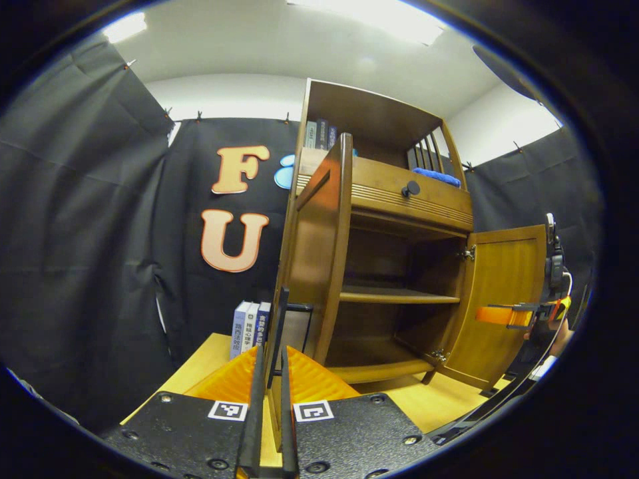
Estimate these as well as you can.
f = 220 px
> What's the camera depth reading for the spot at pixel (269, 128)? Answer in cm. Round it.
92cm
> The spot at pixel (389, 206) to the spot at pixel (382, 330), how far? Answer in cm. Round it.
54cm
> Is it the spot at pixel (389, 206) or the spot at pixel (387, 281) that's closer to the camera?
The spot at pixel (389, 206)
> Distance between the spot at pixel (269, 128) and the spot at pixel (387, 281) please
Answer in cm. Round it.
97cm
